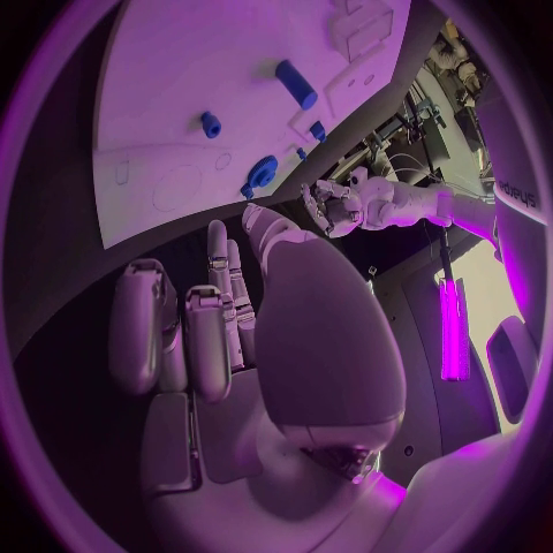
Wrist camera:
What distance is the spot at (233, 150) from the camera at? 16.5 cm.
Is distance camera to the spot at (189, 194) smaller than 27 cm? Yes.
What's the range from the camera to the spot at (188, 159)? 12.9 cm.
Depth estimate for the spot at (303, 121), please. 18.9 cm.
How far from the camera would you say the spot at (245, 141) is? 16.3 cm.
